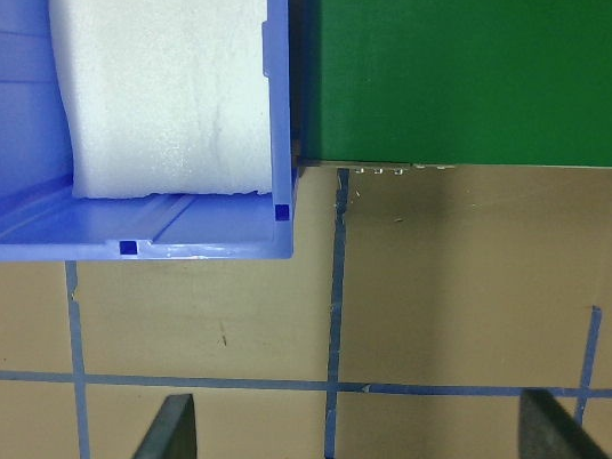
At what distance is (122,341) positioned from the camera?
0.498m

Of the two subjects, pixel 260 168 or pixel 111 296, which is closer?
pixel 260 168

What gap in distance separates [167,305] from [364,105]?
260 millimetres

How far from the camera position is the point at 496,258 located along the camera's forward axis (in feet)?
1.551

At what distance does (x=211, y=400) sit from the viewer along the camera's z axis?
20.22 inches

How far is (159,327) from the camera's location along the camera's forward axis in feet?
1.620

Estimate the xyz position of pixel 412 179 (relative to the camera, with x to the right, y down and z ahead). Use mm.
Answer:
(92, -43, 454)

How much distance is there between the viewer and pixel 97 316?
1.612 feet

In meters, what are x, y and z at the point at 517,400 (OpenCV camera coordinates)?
(0.203, 0.164, 0.511)

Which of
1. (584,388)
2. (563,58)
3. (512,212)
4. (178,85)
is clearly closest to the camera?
(563,58)

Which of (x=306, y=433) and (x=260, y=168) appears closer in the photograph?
(x=260, y=168)

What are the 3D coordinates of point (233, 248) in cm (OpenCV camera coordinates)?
(-4.4, 1.1, 32.3)

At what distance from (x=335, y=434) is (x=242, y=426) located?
9.0cm

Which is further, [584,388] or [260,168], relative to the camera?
[584,388]

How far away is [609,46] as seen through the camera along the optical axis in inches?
13.86

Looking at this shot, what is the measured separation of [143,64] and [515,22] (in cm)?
26.6

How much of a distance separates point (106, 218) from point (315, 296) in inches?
7.72

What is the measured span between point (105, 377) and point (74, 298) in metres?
0.083

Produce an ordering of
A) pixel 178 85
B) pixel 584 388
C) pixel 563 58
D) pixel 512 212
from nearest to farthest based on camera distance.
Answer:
pixel 563 58
pixel 178 85
pixel 512 212
pixel 584 388

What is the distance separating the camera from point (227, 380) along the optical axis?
20.01 inches

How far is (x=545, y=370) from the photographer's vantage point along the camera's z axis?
0.502 m

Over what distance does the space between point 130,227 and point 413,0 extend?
241mm

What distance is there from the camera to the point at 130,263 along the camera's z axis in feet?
1.564
